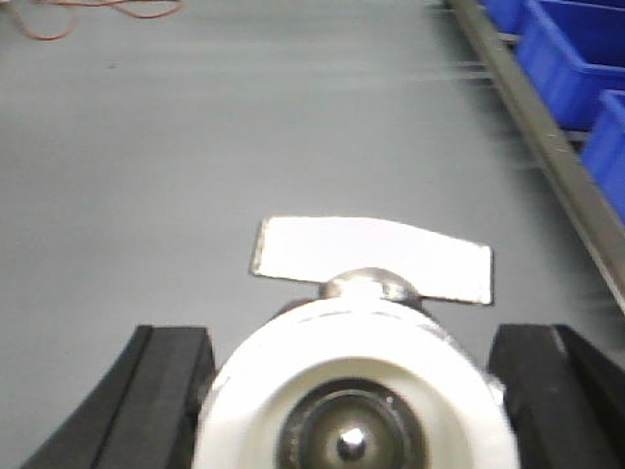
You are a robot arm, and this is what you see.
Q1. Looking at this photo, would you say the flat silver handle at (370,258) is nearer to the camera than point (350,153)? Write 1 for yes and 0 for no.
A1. 1

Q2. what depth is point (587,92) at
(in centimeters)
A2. 144.8 centimeters

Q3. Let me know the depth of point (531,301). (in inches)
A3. 61.5 inches

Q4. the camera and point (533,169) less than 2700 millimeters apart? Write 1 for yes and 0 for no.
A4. 1

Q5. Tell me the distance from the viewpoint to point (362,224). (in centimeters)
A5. 25.8 centimeters

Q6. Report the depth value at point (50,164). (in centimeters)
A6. 187.6 centimeters

